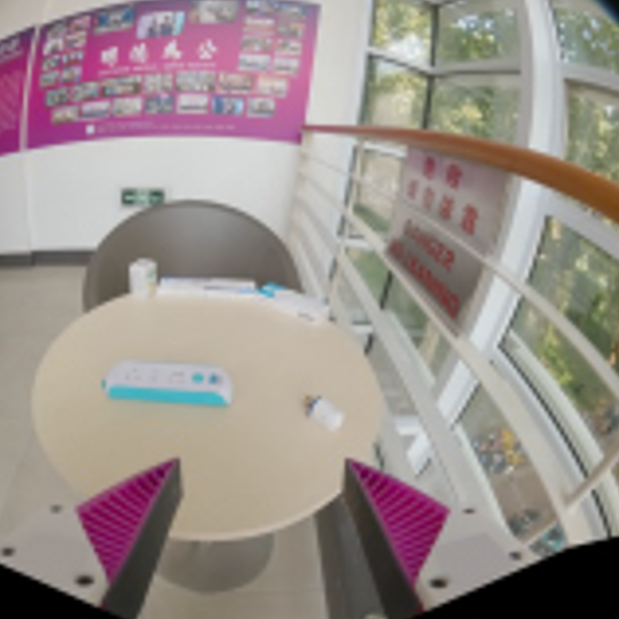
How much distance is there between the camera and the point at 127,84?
177.3 centimetres

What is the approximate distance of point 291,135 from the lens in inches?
88.59

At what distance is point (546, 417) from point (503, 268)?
3.739 feet

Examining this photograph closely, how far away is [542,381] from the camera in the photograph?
136.7 centimetres

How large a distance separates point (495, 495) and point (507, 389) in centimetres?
143.8

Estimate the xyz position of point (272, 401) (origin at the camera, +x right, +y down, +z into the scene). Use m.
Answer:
(-0.055, 0.138, 0.503)

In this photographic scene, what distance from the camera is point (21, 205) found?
199.4 centimetres

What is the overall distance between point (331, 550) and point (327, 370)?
0.706m

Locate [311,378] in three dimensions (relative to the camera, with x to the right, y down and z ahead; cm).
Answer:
(0.5, 11.4, 56.8)

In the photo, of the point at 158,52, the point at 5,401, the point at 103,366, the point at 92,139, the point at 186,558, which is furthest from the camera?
the point at 92,139

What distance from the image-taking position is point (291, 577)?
85.9 centimetres

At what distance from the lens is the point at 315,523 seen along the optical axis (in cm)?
106.6

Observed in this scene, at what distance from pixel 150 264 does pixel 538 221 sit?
1.588m

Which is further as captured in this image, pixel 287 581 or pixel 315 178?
pixel 315 178

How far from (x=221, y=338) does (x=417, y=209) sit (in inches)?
20.58

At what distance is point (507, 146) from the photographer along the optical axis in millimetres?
392

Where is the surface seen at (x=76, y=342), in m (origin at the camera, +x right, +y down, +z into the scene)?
(-0.418, 0.054, 0.515)

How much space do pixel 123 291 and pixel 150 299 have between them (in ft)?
1.861

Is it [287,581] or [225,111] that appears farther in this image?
[225,111]

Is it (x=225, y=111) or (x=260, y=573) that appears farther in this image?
(x=225, y=111)

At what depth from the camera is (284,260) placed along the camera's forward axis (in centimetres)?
132.0

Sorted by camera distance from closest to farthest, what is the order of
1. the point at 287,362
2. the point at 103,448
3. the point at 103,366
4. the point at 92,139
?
the point at 103,448 → the point at 103,366 → the point at 287,362 → the point at 92,139

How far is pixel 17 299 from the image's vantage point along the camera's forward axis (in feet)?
5.949
